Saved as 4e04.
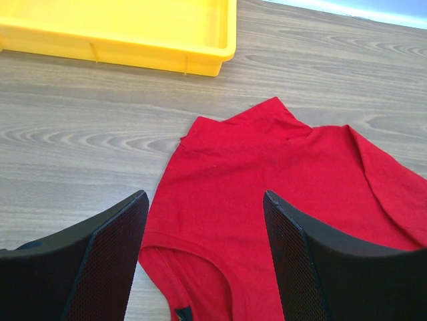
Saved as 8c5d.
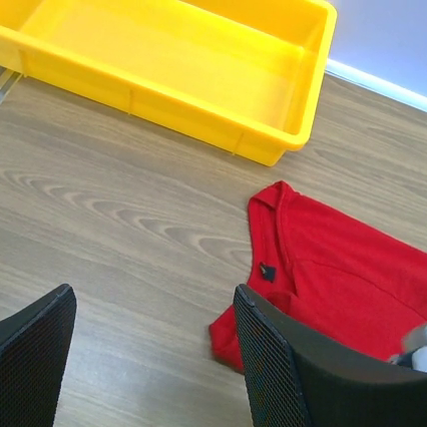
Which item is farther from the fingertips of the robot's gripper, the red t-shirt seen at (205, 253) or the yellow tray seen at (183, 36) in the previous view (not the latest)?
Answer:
the yellow tray
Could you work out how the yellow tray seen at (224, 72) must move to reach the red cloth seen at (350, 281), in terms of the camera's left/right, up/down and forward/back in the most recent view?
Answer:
4.4 in to the right, 10.1 in down, 4.2 in back
